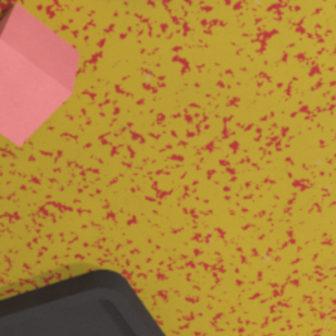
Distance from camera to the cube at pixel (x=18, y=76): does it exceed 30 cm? No.
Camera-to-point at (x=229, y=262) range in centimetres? 28.6 cm.
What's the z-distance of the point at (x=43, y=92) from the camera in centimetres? 19.2 cm.
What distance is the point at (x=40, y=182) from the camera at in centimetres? 25.4 cm.
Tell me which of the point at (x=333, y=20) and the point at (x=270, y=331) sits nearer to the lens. The point at (x=333, y=20).
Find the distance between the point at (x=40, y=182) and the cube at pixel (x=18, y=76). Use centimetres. 7.5 cm.
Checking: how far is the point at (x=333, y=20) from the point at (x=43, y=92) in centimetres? 10.5 cm.
